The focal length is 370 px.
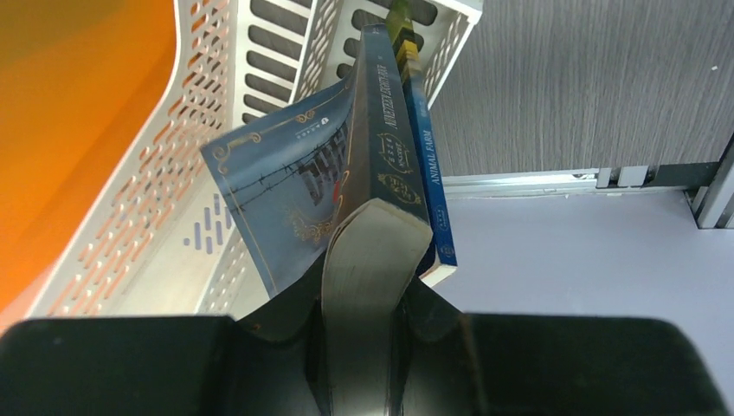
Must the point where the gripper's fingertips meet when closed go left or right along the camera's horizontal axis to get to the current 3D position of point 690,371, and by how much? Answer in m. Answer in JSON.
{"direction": "right", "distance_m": 0.031}

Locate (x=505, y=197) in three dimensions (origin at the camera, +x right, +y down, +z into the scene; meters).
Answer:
(0.157, -0.013, 0.424)

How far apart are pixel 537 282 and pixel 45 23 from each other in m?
0.403

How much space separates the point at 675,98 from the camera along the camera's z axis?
0.281m

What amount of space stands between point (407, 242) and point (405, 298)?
0.017m

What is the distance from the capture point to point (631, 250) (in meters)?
0.368

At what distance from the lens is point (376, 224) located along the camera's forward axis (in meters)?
0.082

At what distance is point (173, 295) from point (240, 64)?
209 mm

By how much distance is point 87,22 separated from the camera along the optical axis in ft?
0.606

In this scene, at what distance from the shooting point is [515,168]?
363 millimetres

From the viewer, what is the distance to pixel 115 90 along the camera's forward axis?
23.4cm

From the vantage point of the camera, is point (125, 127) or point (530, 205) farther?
point (530, 205)

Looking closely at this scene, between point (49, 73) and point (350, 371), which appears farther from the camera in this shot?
point (49, 73)

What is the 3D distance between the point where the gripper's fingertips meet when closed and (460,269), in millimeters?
277

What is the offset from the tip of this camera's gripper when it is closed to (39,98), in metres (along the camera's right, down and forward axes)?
(-0.154, -0.072, 0.029)

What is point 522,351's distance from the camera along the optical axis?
0.032 metres

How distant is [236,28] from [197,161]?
0.124 metres

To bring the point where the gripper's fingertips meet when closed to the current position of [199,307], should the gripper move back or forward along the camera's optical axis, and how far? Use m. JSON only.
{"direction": "forward", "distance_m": 0.087}

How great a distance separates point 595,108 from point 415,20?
0.534ft

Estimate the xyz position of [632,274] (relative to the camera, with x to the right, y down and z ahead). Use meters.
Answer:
(0.252, 0.062, 0.352)

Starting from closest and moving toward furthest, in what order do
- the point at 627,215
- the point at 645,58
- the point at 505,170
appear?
the point at 645,58 → the point at 505,170 → the point at 627,215

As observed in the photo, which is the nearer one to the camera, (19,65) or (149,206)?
(19,65)

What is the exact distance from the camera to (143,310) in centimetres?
29.3

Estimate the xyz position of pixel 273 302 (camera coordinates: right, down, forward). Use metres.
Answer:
(-0.022, 0.022, 0.090)

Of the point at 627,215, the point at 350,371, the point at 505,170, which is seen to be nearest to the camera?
the point at 350,371

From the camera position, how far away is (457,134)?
34.9 cm

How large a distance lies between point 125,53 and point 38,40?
6.9cm
